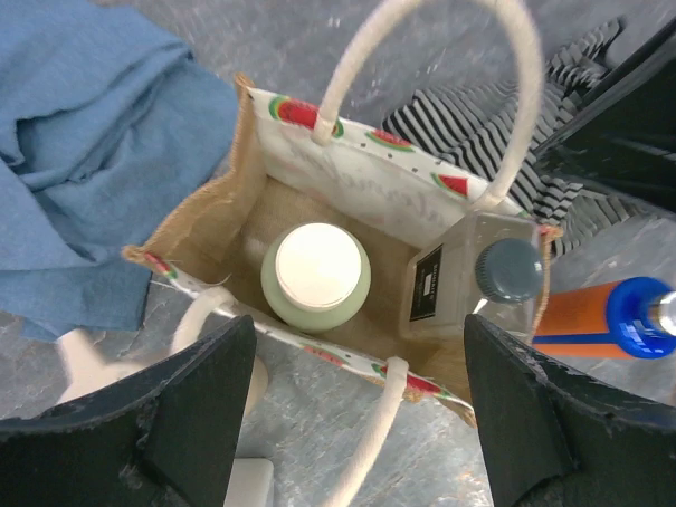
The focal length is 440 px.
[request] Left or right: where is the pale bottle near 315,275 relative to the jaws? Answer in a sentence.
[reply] Pretty sure it's left.
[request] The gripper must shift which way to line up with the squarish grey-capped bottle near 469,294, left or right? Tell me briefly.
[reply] Right, I think.
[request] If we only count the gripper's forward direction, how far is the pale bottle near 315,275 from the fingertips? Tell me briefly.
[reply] Close to 6.9 centimeters.
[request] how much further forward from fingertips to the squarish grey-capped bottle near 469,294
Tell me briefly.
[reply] About 6.1 centimeters, forward only.
